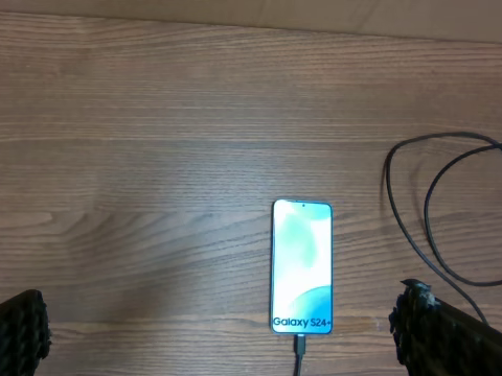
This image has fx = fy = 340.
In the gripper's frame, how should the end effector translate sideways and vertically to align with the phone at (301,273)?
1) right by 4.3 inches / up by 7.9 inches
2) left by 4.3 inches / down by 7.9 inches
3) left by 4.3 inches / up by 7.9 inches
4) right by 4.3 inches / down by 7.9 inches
4)
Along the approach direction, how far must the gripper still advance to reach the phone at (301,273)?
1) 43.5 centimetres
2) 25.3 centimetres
2)
